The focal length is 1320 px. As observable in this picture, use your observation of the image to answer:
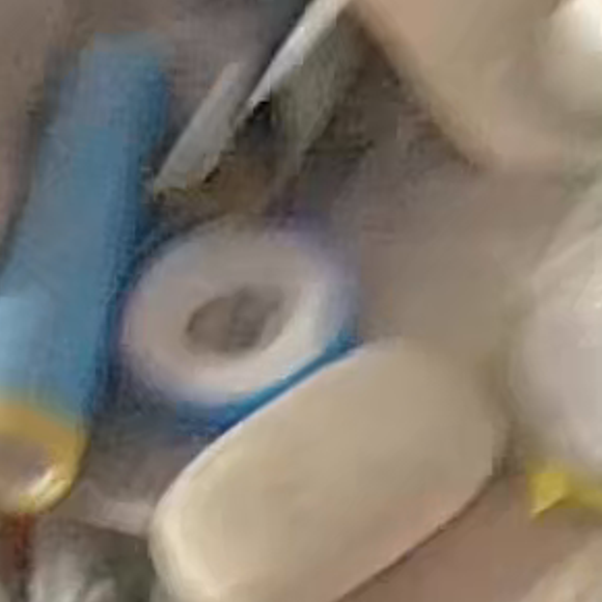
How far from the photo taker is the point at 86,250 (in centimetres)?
41.2

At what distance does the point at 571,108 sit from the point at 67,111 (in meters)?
0.163

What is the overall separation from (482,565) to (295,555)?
0.053 m

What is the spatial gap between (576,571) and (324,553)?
67 mm

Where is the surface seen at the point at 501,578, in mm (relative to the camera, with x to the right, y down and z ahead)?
(54, 74, 355)

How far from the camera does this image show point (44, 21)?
460mm

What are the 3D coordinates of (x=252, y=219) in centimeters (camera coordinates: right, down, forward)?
(-1.5, -2.5, 40.8)

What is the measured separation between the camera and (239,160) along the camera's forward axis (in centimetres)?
40.2

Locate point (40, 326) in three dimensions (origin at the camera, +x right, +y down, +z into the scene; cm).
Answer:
(-7.7, 0.8, 39.2)

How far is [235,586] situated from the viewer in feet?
1.111

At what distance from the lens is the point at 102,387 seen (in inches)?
15.29

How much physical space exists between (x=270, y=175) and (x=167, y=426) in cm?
8.3

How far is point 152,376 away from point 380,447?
73 mm

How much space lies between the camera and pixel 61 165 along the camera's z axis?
42.5cm

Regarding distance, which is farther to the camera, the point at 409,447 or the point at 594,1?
the point at 594,1

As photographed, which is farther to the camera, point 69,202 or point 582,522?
point 69,202

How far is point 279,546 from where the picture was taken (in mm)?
339

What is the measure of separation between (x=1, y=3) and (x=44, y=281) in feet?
0.340

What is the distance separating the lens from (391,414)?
36.5cm

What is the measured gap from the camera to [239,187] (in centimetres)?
40.3
